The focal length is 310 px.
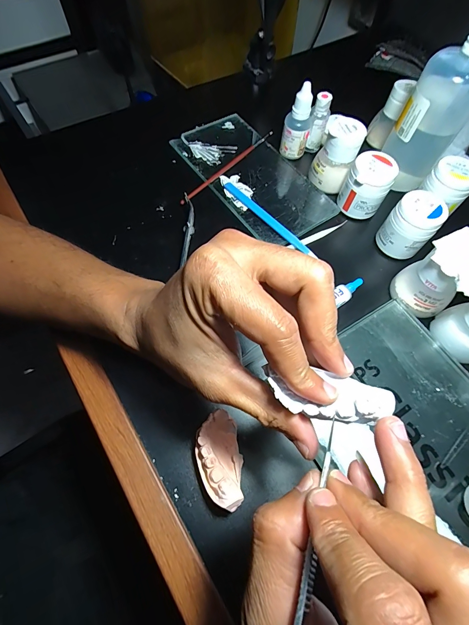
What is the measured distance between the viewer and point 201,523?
21.3cm

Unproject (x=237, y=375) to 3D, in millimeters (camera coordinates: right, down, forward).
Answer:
(2, 32, 161)

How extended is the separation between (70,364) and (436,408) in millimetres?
295

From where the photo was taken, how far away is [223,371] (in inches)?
6.32

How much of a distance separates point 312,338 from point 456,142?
0.422 metres

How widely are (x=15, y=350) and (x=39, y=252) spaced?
1083 millimetres

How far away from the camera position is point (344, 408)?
0.150m

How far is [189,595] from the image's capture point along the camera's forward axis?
7.62 inches

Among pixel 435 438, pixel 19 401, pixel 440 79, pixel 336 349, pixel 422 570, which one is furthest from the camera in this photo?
pixel 19 401

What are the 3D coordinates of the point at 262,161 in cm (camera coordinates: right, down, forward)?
(3.4, -18.0, 37.4)

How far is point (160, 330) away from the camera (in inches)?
6.60

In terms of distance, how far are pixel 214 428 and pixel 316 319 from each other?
0.122m

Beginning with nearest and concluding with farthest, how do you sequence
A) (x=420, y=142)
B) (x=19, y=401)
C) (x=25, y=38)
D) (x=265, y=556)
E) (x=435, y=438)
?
(x=265, y=556), (x=435, y=438), (x=420, y=142), (x=25, y=38), (x=19, y=401)

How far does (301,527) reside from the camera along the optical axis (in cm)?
12.2

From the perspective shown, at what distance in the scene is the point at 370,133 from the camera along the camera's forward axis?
15.70 inches

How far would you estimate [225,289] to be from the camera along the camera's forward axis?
138 millimetres

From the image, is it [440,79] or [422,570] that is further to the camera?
[440,79]

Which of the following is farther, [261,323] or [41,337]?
[41,337]

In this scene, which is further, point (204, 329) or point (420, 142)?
point (420, 142)

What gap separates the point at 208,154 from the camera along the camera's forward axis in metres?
0.371

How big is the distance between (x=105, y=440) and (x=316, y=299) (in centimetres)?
18.9

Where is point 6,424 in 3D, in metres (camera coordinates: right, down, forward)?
(-0.759, 0.372, 1.040)

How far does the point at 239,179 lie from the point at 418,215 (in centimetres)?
18.8
